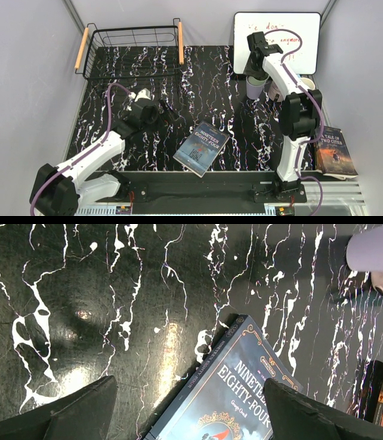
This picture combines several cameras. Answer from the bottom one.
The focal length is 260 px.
- How far ahead, along the approach direction, is the lilac cup at pixel 376,252 from the gripper fingers (inches)? No need to be exact. Answer in a sentence.
- The lilac cup at pixel 376,252 is 11 in ahead.
- Fingertips to the book at pixel 213,425: how far (inches)? No need to be exact. Answer in a sentence.
- The fingertips are 6 in from the book at pixel 213,425.
